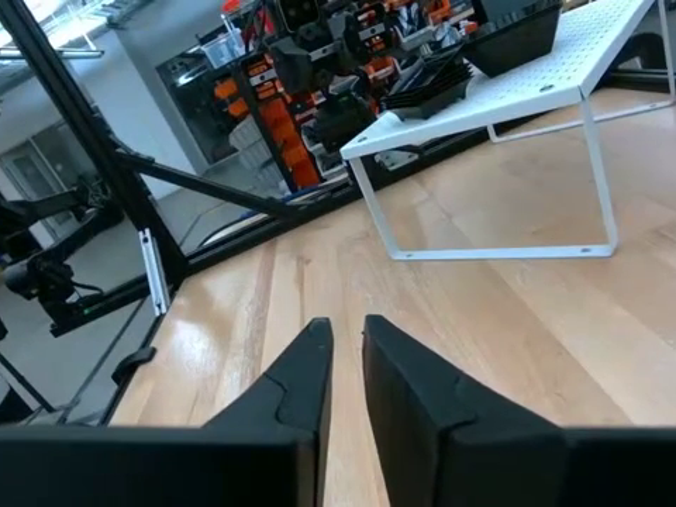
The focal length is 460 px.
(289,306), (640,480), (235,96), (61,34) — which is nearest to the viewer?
(640,480)

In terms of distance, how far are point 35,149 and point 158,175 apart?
4439 millimetres

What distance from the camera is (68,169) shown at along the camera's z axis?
4.29 m

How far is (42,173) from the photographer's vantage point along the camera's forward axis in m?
4.23

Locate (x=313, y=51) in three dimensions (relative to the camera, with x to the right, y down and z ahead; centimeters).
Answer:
(-3.1, -24.4, 54.8)

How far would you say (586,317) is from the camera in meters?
0.32

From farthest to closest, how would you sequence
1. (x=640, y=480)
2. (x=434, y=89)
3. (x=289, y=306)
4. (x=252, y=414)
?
(x=289, y=306) > (x=434, y=89) > (x=252, y=414) > (x=640, y=480)

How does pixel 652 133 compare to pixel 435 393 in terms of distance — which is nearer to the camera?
pixel 435 393

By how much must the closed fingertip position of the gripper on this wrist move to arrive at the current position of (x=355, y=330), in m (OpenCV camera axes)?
(0.015, 0.052, 0.313)

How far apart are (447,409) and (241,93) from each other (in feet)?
8.44

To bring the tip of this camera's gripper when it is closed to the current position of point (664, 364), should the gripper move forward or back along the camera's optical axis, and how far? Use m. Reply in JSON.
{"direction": "forward", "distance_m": 0.162}

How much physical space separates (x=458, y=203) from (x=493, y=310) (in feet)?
0.74

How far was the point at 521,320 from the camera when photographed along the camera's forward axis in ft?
1.14

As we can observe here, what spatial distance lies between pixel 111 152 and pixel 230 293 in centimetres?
30.8

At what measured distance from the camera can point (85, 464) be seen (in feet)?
0.11

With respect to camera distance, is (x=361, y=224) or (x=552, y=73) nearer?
(x=552, y=73)

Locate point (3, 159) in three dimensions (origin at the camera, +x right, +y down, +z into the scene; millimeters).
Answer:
(-3232, -907, 4090)

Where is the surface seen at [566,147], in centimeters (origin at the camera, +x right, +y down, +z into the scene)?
(27.8, -13.0, 58.1)

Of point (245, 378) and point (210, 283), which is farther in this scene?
point (210, 283)

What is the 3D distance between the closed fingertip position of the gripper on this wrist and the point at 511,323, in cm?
27.3

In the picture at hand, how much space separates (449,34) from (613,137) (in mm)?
1771

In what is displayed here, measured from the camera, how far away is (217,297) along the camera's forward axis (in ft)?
2.06

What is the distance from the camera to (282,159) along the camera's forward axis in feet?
8.31

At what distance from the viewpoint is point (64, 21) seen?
4.00 metres

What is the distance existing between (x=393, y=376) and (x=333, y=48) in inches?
21.11

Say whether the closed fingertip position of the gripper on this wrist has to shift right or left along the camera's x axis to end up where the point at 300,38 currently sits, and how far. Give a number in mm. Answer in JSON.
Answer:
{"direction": "left", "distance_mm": 46}

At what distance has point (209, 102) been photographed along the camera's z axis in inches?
177.49
